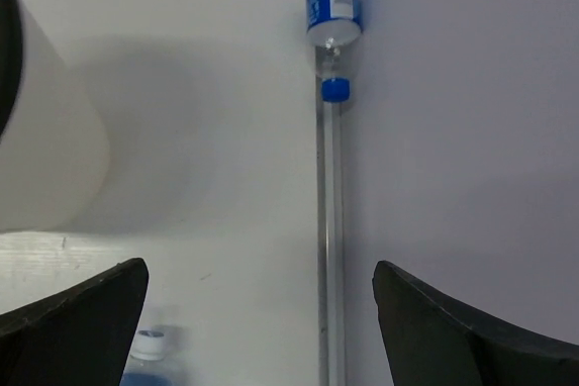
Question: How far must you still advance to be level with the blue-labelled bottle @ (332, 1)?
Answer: 342 millimeters

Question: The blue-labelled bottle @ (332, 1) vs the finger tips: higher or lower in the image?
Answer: higher

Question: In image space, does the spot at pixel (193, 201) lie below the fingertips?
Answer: no

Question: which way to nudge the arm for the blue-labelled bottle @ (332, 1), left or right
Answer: right

